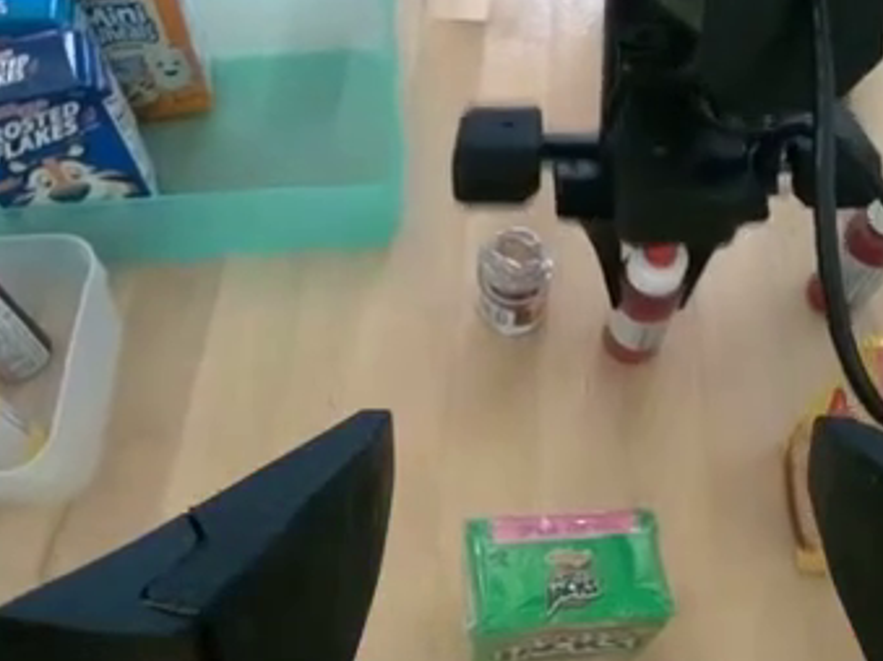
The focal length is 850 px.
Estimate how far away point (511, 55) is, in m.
0.59
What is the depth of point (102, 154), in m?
0.45
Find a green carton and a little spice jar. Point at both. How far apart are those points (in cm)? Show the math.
Green carton: at (571, 589), depth ≈ 29.5 cm
Little spice jar: at (511, 284), depth ≈ 44.4 cm
Difference in the image plane ≈ 11.2 cm
Depth difference = 44.4 − 29.5 = 14.9 cm
Total distance = √(difference in the image plane² + depth difference²) = √(11.2² + 14.9²) = 18.6 cm
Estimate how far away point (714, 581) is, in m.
0.42
